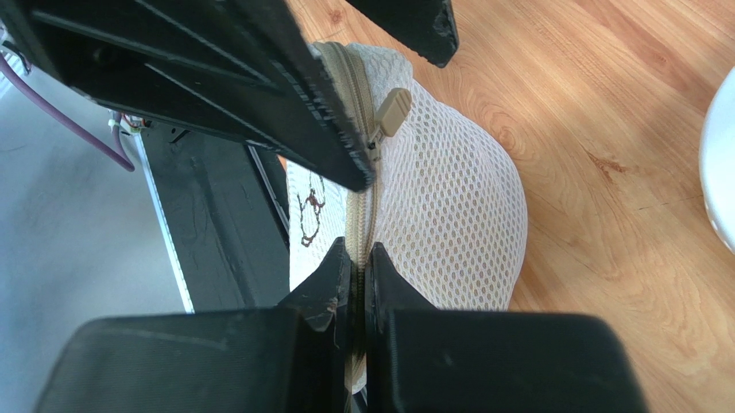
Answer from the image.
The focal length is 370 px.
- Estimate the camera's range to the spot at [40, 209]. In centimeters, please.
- 50.2 cm.
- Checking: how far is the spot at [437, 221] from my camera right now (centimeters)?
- 17.3 cm.
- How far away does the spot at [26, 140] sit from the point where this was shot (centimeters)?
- 55.5 cm.
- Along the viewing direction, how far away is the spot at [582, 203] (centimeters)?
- 23.3 cm.
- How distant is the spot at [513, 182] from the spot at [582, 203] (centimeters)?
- 5.6 cm.
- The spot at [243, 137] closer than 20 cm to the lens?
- Yes.
